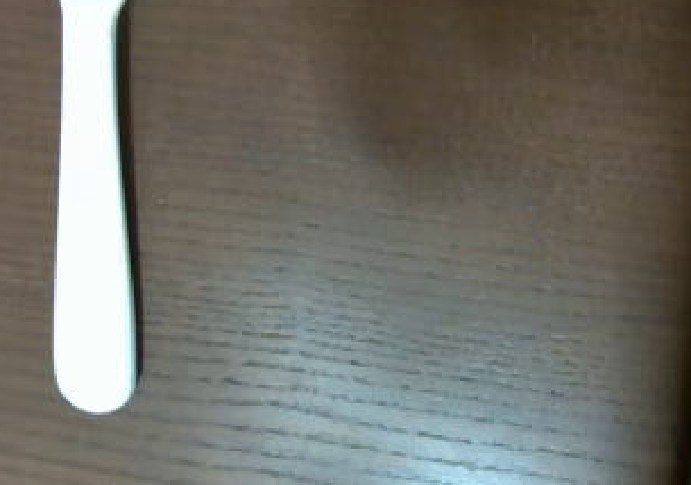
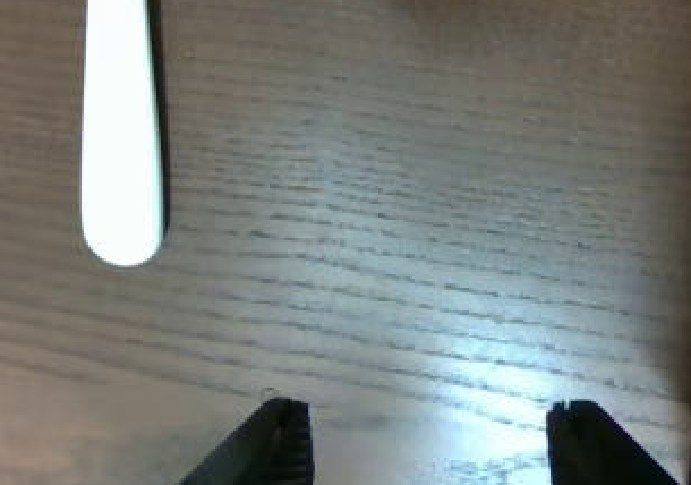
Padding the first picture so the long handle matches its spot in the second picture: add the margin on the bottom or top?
bottom
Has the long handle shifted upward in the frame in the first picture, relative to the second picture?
no
